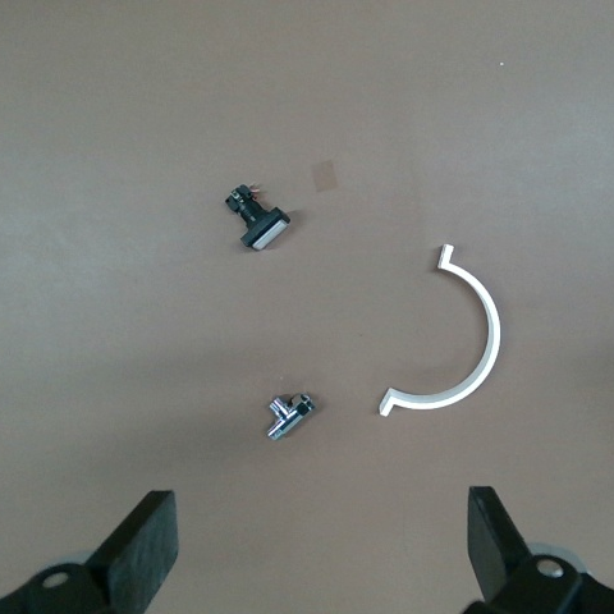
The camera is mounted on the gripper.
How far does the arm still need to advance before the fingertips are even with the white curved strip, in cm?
36.8 centimetres
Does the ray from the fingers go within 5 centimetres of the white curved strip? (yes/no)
no
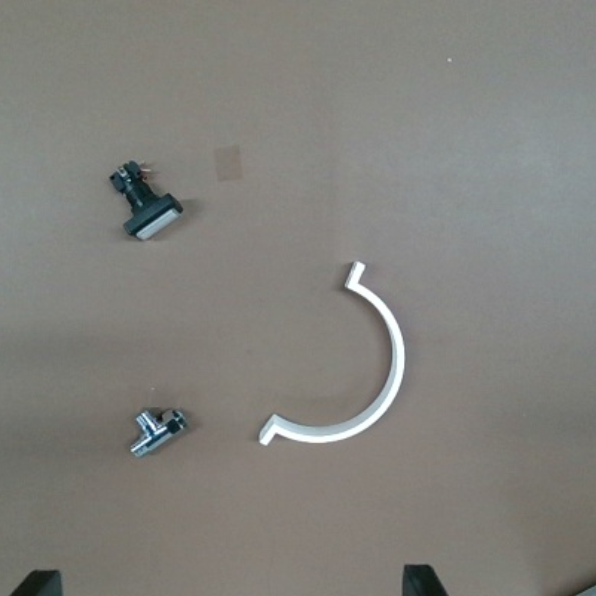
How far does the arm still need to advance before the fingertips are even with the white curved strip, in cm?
39.1 centimetres
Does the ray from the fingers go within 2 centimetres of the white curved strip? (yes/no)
no
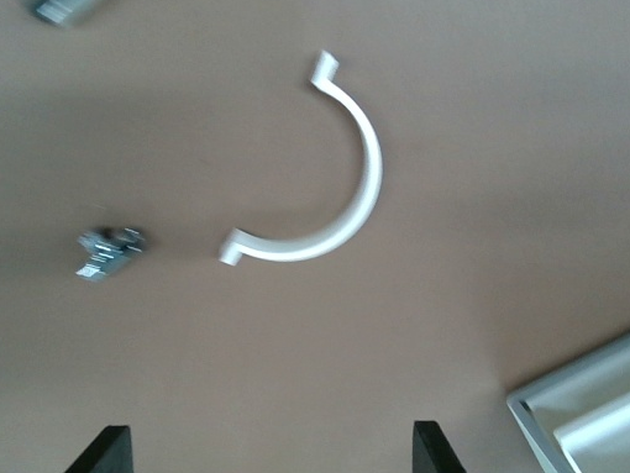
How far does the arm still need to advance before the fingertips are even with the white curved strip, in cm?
27.6 centimetres
